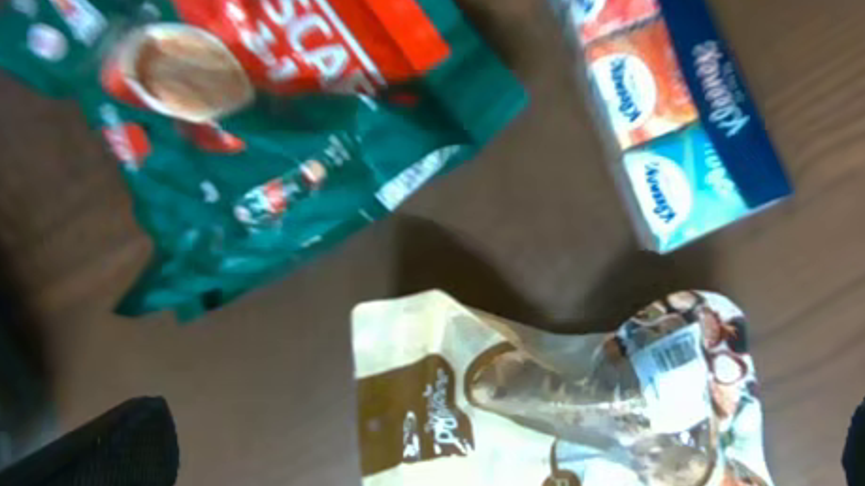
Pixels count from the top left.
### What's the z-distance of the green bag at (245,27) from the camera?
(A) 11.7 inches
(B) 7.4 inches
(A)

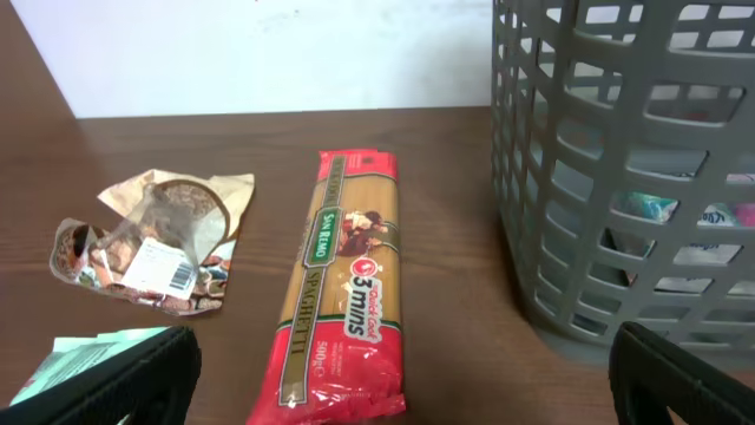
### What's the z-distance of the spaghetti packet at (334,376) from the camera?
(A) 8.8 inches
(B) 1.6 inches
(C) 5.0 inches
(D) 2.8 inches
(A)

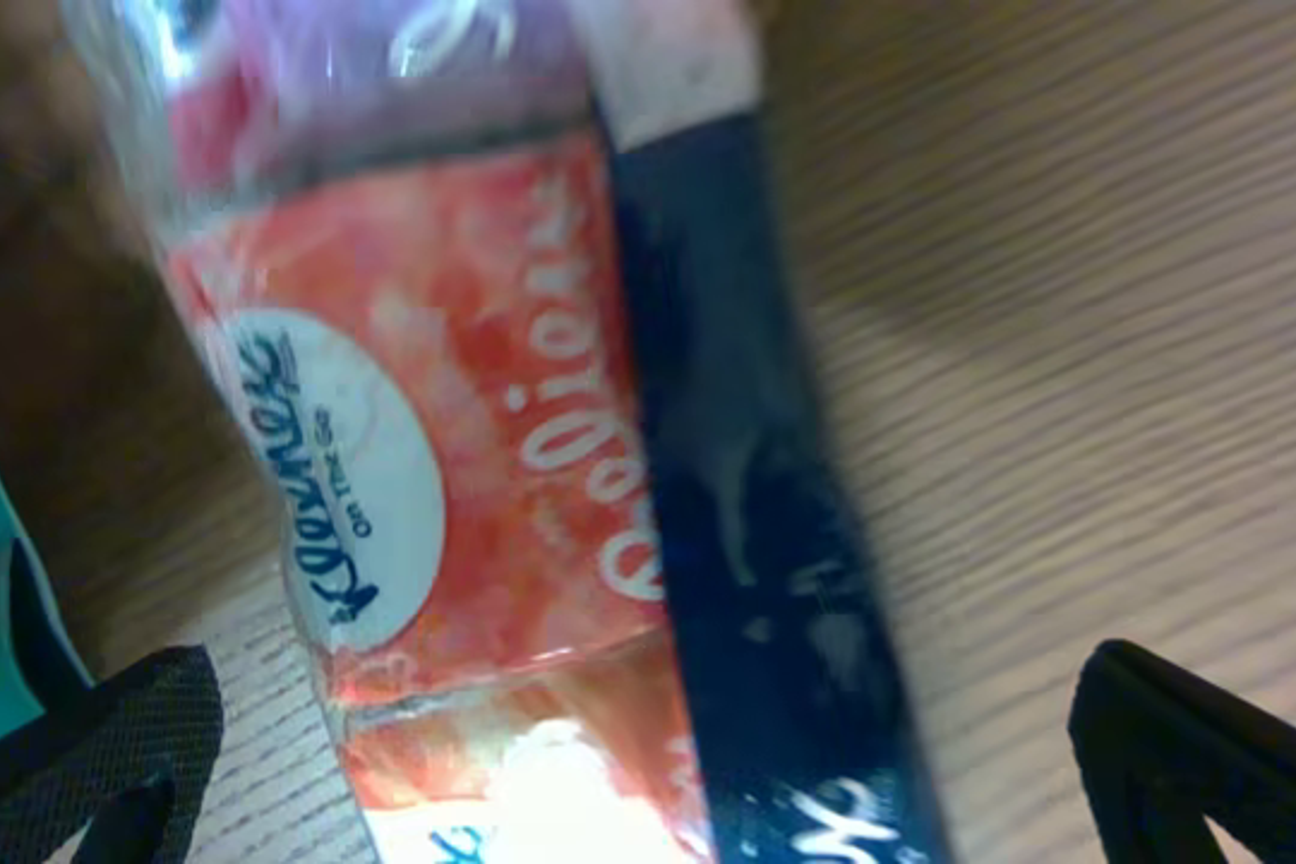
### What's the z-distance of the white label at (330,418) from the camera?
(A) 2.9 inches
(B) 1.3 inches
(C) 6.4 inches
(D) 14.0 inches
(A)

